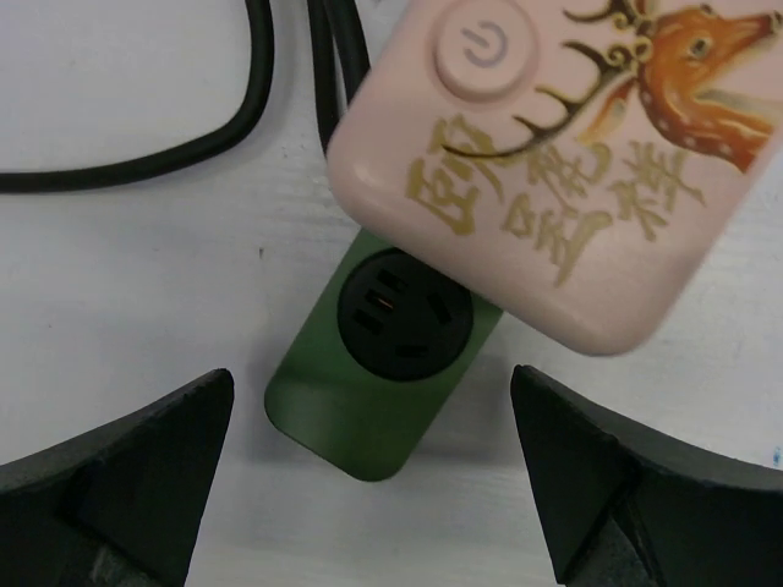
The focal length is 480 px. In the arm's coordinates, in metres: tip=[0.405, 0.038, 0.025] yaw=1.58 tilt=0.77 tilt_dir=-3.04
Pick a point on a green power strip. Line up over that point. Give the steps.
Green power strip: pixel (362, 421)
Going straight down, the gripper lands at: (373, 376)
Gap right in the image ≈ -0.001 m
Gap up in the image ≈ -0.010 m
Image right, in the arm's axes = (cos(yaw), sin(yaw)) = (cos(1.58), sin(1.58)) = (-0.009, 1.000)
Image up, in the arm's axes = (-sin(yaw), cos(yaw)) = (-1.000, -0.009)
Move = gap right × image right + gap up × image up = -0.001 × (-0.009, 1.000) + (-0.010) × (-1.000, -0.009) = (0.010, -0.001) m
Goal = tip + move = (0.405, 0.038) + (0.010, -0.001) = (0.415, 0.037) m
Length of the move = √(0.010² + (-0.001)²) = 0.010 m
Lined up to begin with (within 0.02 m)? 0.010 < 0.02, so yes
